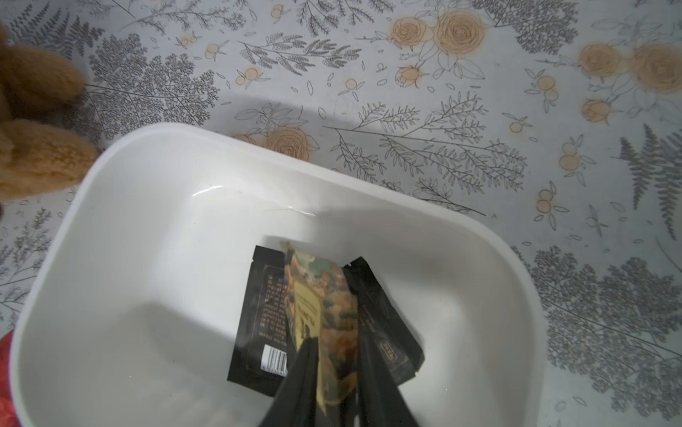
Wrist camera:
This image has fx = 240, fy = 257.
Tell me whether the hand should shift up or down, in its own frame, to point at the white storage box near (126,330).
down
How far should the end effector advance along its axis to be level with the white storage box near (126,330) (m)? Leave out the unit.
0.049
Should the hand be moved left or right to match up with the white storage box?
left
